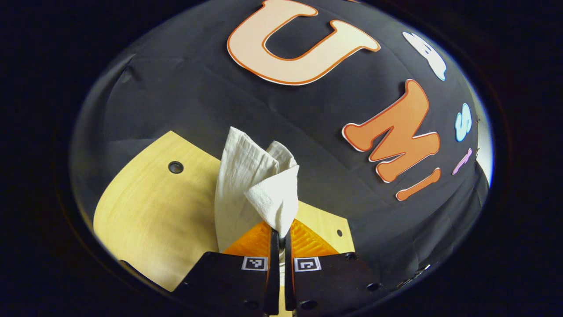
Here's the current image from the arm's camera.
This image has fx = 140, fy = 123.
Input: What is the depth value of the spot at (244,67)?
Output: 26.4 cm
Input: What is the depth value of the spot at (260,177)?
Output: 17.0 cm
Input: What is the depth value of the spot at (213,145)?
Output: 49.1 cm
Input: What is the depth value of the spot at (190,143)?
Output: 50.9 cm
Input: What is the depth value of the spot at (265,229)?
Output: 11.2 cm
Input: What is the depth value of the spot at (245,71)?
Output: 27.6 cm
